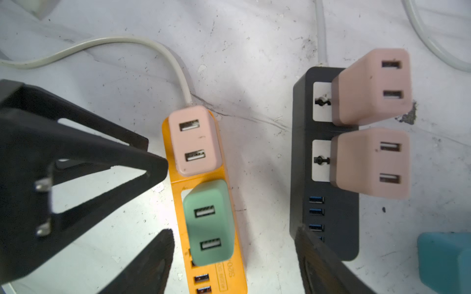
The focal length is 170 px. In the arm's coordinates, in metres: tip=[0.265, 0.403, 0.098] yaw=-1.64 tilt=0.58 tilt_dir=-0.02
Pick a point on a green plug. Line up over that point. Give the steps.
Green plug: pixel (206, 202)
Where the gripper would land: (230, 233)
Offset right in the picture ≈ -0.014 m
Offset up in the picture ≈ 0.017 m
Picture right, in the arm's axes = (cos(yaw), sin(yaw)) = (cos(-1.64), sin(-1.64)) = (-0.069, -0.998)
Picture up, in the arm's axes = (-sin(yaw), cos(yaw)) = (0.998, -0.069)
Move = offset right × picture right + offset up × picture up = -0.014 × (-0.069, -0.998) + 0.017 × (0.998, -0.069) = (0.018, 0.013) m
Goal = tip + move = (0.265, 0.403) + (0.018, 0.013) = (0.283, 0.416) m
Distance to move = √(0.018² + 0.013²) = 0.022 m
Lined up to begin with (within 0.02 m)? 0.022 ≥ 0.02, so no
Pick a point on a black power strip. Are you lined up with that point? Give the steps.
Black power strip: pixel (324, 206)
Where the gripper would land: (230, 233)
Offset right in the picture ≈ 0.079 m
Offset up in the picture ≈ 0.003 m
Picture right, in the arm's axes = (cos(yaw), sin(yaw)) = (cos(-1.64), sin(-1.64)) = (-0.069, -0.998)
Picture up, in the arm's axes = (-sin(yaw), cos(yaw)) = (0.998, -0.069)
Move = offset right × picture right + offset up × picture up = 0.079 × (-0.069, -0.998) + 0.003 × (0.998, -0.069) = (-0.002, -0.079) m
Goal = tip + move = (0.265, 0.403) + (-0.002, -0.079) = (0.263, 0.324) m
Distance to move = √((-0.002)² + (-0.079)²) = 0.079 m
Lined up (within 0.02 m)? 0.079 ≥ 0.02, so no
